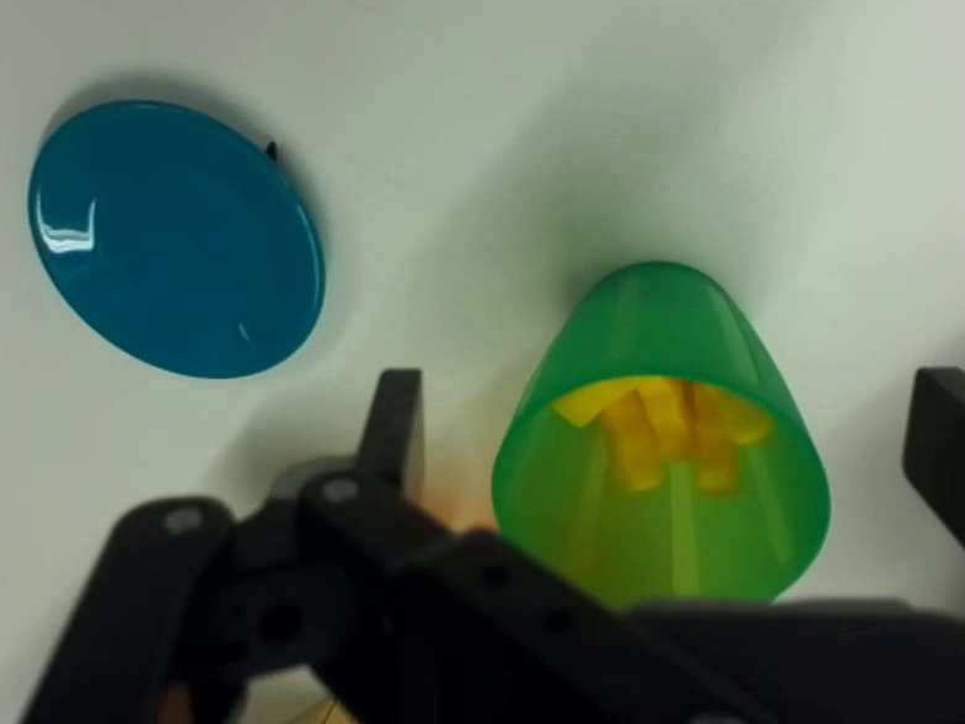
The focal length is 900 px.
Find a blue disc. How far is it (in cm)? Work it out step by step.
Pixel: (180, 240)
Edge pixels: (33, 167), (321, 311)
Size in the image = √((321 − 33)² + (311 − 167)²) = 322 px
Physical size ≈ 9.7 cm
Distance = focal length × physical size / size in the image = 900 × 9.7 / 322 = 27.1 cm
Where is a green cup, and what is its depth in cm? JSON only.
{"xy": [661, 326], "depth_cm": 21.3}
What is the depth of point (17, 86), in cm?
27.1
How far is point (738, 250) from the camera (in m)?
0.260
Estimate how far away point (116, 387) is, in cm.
32.5
